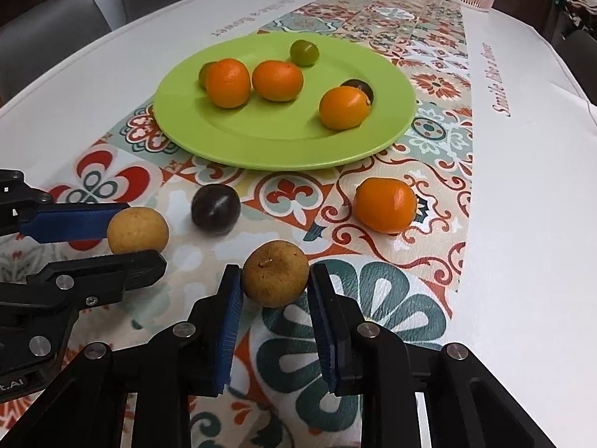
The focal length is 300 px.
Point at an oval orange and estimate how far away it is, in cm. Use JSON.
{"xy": [228, 85], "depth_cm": 21.6}
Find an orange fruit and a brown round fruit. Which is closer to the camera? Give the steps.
Orange fruit: pixel (383, 202), depth ≈ 15.0 cm
Brown round fruit: pixel (275, 273), depth ≈ 10.6 cm
Compare the depths: 10.6 < 15.0
Closer to the camera: brown round fruit
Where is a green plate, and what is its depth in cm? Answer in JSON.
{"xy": [266, 136], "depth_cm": 21.4}
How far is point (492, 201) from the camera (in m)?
0.176
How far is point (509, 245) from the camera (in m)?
0.152
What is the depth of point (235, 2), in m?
0.508
